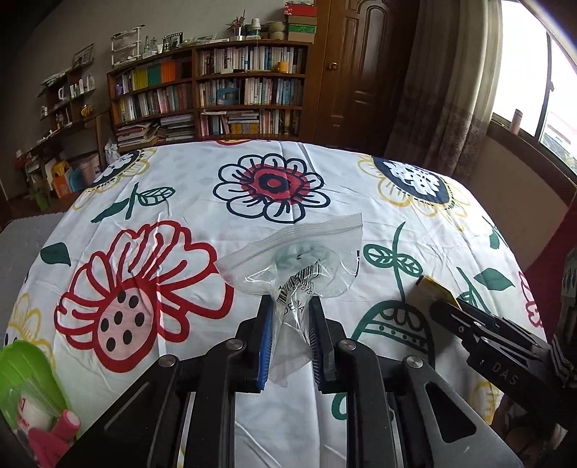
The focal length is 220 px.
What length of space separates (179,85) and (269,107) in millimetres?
729

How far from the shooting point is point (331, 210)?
25.2 centimetres

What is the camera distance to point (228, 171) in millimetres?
292

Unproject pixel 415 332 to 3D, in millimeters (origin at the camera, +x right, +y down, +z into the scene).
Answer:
(107, 76, 157)

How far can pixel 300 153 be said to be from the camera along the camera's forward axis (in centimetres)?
33.6

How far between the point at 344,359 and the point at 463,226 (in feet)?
1.077

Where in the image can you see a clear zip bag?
[299, 259]

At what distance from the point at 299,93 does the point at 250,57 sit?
1.501 feet

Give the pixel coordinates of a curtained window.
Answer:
(451, 90)

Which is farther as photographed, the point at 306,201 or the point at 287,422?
the point at 306,201

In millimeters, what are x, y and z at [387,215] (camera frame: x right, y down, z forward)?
(123, -36, 258)

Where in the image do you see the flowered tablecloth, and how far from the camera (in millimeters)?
(180, 202), 242 millimeters

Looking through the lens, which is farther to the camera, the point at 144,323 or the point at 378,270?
the point at 378,270

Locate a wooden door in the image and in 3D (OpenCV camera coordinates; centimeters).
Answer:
(361, 72), at (57.7, -138.7, 132.5)

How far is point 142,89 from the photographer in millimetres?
1118

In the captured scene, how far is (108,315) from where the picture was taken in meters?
0.138

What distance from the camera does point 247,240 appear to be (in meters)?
0.209

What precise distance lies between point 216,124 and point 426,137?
1548 mm

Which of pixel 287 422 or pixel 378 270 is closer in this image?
pixel 287 422

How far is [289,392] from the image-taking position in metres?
0.125

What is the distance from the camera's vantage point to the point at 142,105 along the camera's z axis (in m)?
1.234

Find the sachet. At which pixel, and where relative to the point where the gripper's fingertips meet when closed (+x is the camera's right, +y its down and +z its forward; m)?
(431, 288), offset (0.117, 0.002, 0.023)
